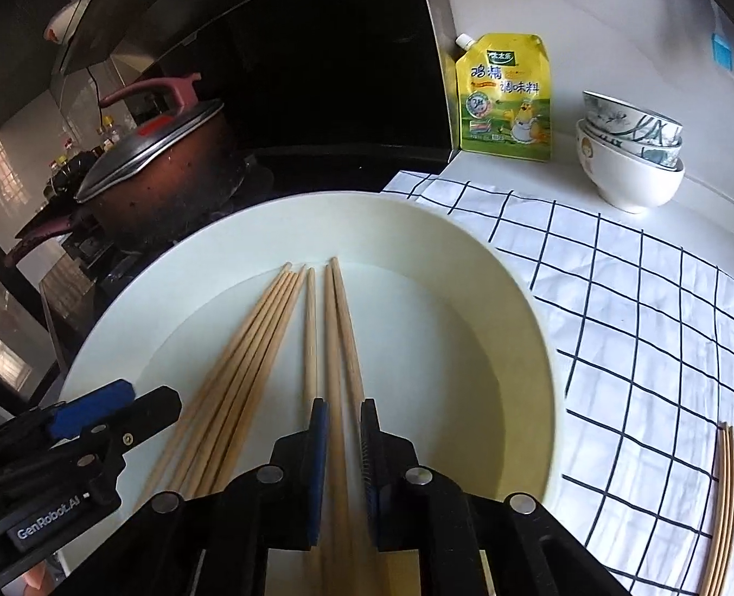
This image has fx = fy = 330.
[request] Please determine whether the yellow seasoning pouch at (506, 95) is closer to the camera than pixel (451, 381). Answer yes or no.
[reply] No.
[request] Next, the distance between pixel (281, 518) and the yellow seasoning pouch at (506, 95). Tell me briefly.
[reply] About 18.5 in, straight-line.
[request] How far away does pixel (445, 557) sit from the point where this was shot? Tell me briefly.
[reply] 1.9 in, roughly.
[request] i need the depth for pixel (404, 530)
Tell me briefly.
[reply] The depth is 2.5 in.
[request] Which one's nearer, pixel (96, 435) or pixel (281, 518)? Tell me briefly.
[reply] Pretty sure it's pixel (281, 518).
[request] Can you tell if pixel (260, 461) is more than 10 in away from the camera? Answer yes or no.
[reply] No.
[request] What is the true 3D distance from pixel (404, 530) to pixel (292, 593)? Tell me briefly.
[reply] approx 4.0 in
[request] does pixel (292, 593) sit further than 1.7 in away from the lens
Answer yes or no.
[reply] Yes.
